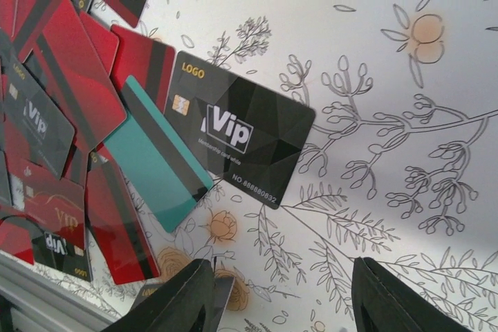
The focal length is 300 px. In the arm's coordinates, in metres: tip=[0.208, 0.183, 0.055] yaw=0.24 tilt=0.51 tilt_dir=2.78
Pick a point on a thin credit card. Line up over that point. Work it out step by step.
Thin credit card: at (146, 146)
Where the gripper would land: (332, 225)
Offset right in the image: about -0.117 m
Offset up in the image: about 0.034 m
Image right, in the arm's axes = (cos(yaw), sin(yaw)) = (cos(0.24), sin(0.24)) = (0.971, 0.238)
Image up, in the arm's axes = (-sin(yaw), cos(yaw)) = (-0.238, 0.971)
Move = offset right * image right + offset up * image up = -0.117 * (0.971, 0.238) + 0.034 * (-0.238, 0.971) = (-0.122, 0.005) m
Goal = tip + move = (0.208, 0.183) + (-0.122, 0.005) = (0.086, 0.188) m
Distance to move = sqrt((-0.122)^2 + 0.005^2) = 0.122 m
Lined up already (within 0.02 m)? 0.122 >= 0.02, so no
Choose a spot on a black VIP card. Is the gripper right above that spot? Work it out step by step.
Black VIP card: at (241, 126)
Where the gripper would land: (332, 225)
Offset right in the image: about -0.047 m
Offset up in the image: about 0.045 m
Image right, in the arm's axes = (cos(yaw), sin(yaw)) = (cos(0.24), sin(0.24)) = (0.971, 0.238)
Image up, in the arm's axes = (-sin(yaw), cos(yaw)) = (-0.238, 0.971)
Move = offset right * image right + offset up * image up = -0.047 * (0.971, 0.238) + 0.045 * (-0.238, 0.971) = (-0.056, 0.033) m
Goal = tip + move = (0.208, 0.183) + (-0.056, 0.033) = (0.152, 0.216) m
Distance to move = sqrt((-0.056)^2 + 0.033^2) = 0.065 m
Lined up (within 0.02 m)? 0.065 >= 0.02, so no
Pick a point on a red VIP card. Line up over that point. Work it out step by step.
Red VIP card: at (146, 57)
Where the gripper would land: (332, 225)
Offset right in the image: about -0.110 m
Offset up in the image: about 0.086 m
Image right, in the arm's axes = (cos(yaw), sin(yaw)) = (cos(0.24), sin(0.24)) = (0.971, 0.238)
Image up, in the arm's axes = (-sin(yaw), cos(yaw)) = (-0.238, 0.971)
Move = offset right * image right + offset up * image up = -0.110 * (0.971, 0.238) + 0.086 * (-0.238, 0.971) = (-0.127, 0.057) m
Goal = tip + move = (0.208, 0.183) + (-0.127, 0.057) = (0.081, 0.240) m
Distance to move = sqrt((-0.127)^2 + 0.057^2) = 0.139 m
Lined up already (within 0.02 m)? 0.139 >= 0.02, so no
